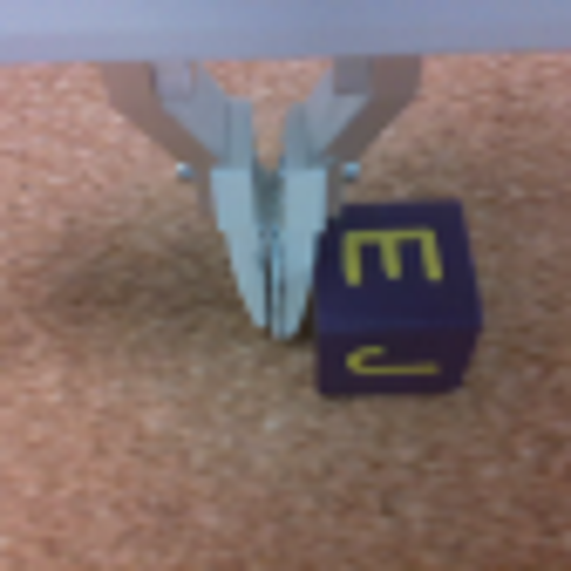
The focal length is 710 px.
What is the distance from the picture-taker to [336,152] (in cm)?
20.2

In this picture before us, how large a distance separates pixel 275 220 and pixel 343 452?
0.090 metres

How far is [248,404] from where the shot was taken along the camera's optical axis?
0.582ft

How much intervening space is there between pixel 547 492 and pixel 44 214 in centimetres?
15.5

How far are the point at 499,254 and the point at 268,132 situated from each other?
0.081 metres

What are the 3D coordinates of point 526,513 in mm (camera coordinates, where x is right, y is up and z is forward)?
(53, -51, 162)

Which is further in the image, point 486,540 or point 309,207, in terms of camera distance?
point 309,207

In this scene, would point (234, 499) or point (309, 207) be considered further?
point (309, 207)

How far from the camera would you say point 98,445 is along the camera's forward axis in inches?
6.79

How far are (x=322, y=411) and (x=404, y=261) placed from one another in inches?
2.76

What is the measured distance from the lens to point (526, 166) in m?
0.217

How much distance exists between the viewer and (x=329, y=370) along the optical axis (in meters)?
0.241

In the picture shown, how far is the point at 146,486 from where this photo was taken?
0.548 feet

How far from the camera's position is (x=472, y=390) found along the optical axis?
17.8 cm

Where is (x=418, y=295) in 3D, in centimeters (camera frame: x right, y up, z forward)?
(3.9, -0.3, 22.1)

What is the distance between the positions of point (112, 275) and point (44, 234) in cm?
2.6

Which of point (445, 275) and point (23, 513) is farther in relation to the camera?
point (445, 275)

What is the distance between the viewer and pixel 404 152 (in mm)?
221

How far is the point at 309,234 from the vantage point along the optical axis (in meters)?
0.217

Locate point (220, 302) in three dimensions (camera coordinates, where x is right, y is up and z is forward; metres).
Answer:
(-0.019, -0.004, 0.193)
